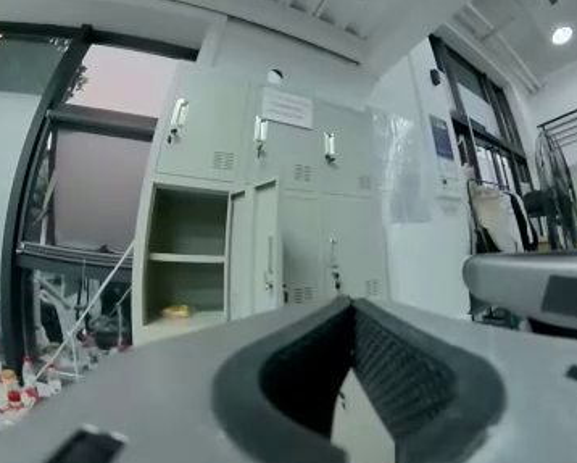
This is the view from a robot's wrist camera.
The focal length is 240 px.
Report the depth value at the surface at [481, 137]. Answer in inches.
Close to 108.6 in.
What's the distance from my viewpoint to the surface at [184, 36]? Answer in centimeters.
I'd say 137.6 cm.
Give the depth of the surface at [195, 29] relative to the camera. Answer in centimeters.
About 132.1 cm.
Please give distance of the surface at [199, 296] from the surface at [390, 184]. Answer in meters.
About 1.077 m, straight-line.
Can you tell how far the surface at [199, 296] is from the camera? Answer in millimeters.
Maybe 1142 mm.
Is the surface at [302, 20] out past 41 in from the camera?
yes
